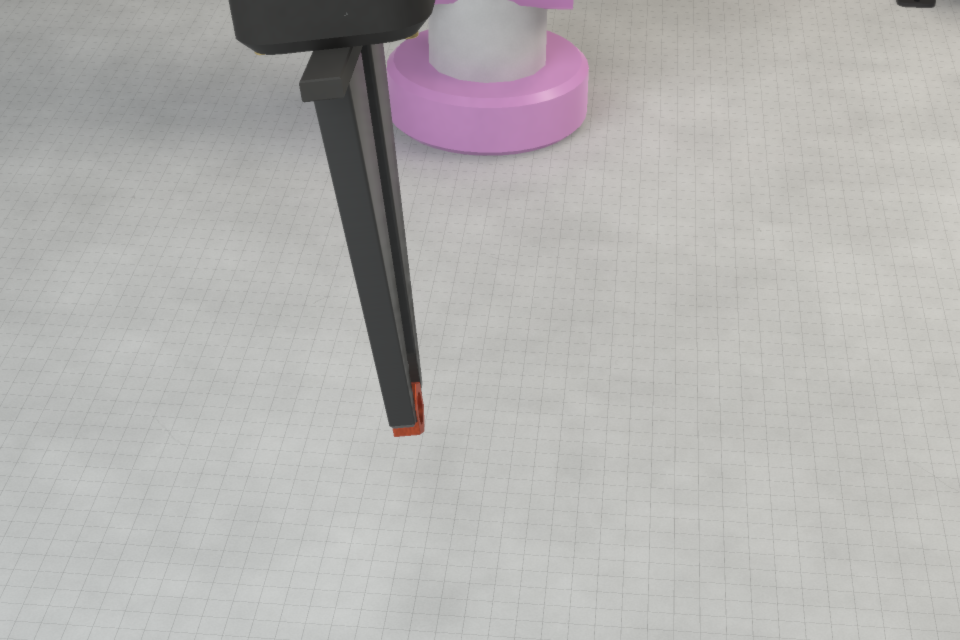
Input: Give me the range from the camera to point [455, 22]. Answer in millimeters. Roughly is fine. Just the number.
Output: 1034
Input: Guess how far point [469, 141] is from the lens. Answer in millimeters. Roughly is fine. Just the number.
Output: 1041
Input: I'd like the distance from the camera to point [394, 116]. Answer in millimeters. Roughly is fine. Just the number.
Output: 1069
Input: How far is it from point [455, 22] over to point [228, 47]? Answer in millimeters. Roughly is fine. Just the number.
Output: 198
Input: How much is the distance from point [394, 116] to point [470, 96]? Answer in millimeters. Roughly is fine. Just the number.
Output: 57
Input: What's the z-distance of point [490, 120] from the camera? Answer in millimeters. Roughly is fine. Just the number.
Output: 1033
